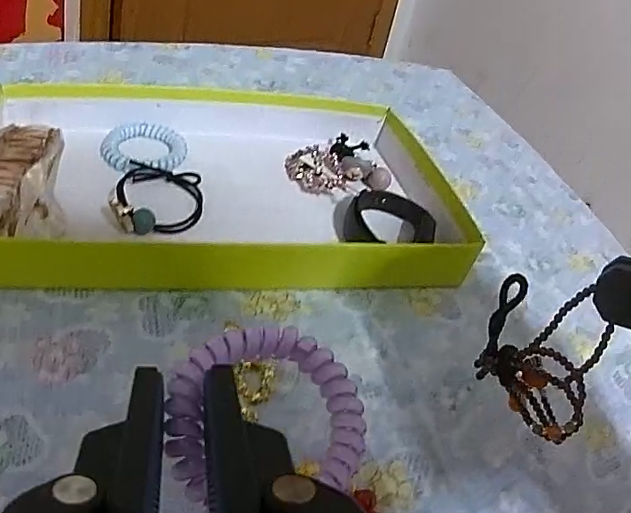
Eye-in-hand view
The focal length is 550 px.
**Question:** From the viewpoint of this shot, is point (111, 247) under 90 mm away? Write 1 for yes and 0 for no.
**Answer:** 0

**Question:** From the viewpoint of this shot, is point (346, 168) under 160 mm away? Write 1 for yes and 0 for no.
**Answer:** 0

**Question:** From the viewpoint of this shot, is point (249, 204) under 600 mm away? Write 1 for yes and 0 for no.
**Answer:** 1

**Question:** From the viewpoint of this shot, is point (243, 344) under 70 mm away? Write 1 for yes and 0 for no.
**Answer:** 0

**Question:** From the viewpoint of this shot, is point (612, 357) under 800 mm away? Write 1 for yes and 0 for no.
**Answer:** 1

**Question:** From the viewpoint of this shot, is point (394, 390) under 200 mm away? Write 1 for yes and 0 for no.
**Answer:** 0

